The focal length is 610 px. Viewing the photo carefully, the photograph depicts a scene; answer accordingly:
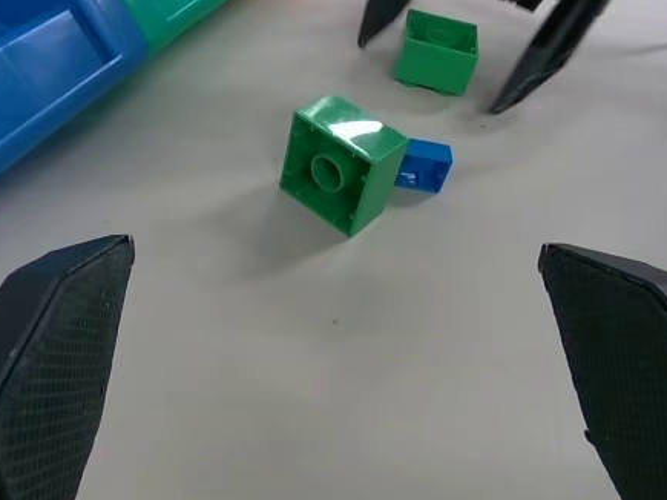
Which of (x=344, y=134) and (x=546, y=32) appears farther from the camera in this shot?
(x=546, y=32)

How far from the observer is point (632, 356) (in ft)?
0.261

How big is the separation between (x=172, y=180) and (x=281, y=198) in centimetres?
3.8

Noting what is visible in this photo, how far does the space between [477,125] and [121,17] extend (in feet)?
0.488

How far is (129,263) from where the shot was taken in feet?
0.328

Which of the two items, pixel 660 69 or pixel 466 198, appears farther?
pixel 660 69

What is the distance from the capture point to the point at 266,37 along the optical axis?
0.277 meters

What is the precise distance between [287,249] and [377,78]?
0.111m

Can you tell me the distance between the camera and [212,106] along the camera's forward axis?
23.7cm

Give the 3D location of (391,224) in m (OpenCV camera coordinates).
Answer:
(0.020, -0.009, 0.211)

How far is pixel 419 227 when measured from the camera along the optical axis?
21.2cm

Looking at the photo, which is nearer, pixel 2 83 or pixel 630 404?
pixel 630 404

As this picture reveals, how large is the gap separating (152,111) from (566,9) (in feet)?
0.591

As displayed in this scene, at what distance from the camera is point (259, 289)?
0.183 metres

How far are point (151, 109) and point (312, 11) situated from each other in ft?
0.373

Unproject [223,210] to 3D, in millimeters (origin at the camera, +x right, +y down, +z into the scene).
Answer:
(-37, -13, 202)

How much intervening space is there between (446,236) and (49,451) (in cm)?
16.2

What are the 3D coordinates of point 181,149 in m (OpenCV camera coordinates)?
(-0.056, -0.037, 0.218)

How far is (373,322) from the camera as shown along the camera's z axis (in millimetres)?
183

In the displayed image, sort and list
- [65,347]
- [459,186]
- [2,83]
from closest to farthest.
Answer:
[65,347] → [2,83] → [459,186]

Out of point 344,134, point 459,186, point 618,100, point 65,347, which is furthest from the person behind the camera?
point 618,100

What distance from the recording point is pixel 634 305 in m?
0.080

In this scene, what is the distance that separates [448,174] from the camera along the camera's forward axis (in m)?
0.234
